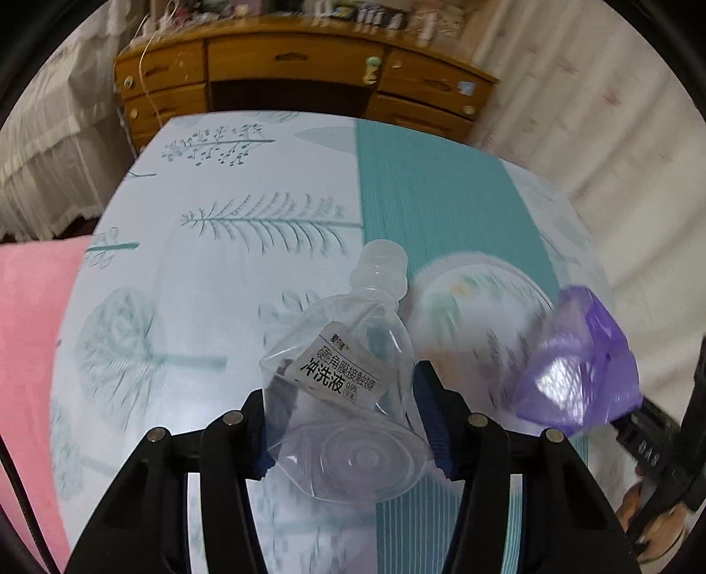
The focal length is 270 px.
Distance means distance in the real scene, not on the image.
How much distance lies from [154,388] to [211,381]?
0.040 metres

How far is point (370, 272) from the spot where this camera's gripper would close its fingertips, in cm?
5.5

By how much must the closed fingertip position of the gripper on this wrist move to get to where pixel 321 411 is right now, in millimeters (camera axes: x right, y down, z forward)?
(-10, 3, -45)

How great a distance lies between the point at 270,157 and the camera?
22.5 centimetres

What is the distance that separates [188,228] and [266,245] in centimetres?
6.7

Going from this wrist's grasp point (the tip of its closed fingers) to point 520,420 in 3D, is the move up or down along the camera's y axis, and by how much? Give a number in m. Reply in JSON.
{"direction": "down", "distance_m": 0.057}

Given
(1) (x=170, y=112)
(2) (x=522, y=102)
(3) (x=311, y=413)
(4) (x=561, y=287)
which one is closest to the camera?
(3) (x=311, y=413)

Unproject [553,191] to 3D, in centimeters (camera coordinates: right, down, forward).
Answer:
(34.4, -18.3, 34.3)

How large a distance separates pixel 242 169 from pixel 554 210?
16.48 inches

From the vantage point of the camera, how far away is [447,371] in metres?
0.169

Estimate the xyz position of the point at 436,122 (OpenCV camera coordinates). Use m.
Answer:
(0.262, -0.541, 0.682)

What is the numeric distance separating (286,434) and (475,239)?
22.5 cm

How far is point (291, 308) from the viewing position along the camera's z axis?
16.6 centimetres

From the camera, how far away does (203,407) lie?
0.129 metres

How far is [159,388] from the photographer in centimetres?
12.6

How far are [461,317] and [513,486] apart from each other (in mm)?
139

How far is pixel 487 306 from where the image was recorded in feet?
0.654

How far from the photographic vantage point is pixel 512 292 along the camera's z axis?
0.698 feet

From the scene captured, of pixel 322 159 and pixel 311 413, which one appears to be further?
pixel 322 159

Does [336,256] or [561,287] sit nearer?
[336,256]

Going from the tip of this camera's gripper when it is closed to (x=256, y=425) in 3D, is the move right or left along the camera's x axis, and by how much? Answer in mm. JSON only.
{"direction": "left", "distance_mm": 29}

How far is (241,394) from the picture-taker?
13.8 cm

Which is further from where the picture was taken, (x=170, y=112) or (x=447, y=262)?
(x=170, y=112)

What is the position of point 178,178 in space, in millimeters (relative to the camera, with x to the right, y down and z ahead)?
(-160, -110, 195)

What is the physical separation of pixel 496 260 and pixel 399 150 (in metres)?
0.159

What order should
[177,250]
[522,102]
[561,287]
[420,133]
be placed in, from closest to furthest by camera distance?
[177,250] < [561,287] < [420,133] < [522,102]

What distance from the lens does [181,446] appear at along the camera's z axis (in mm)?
64
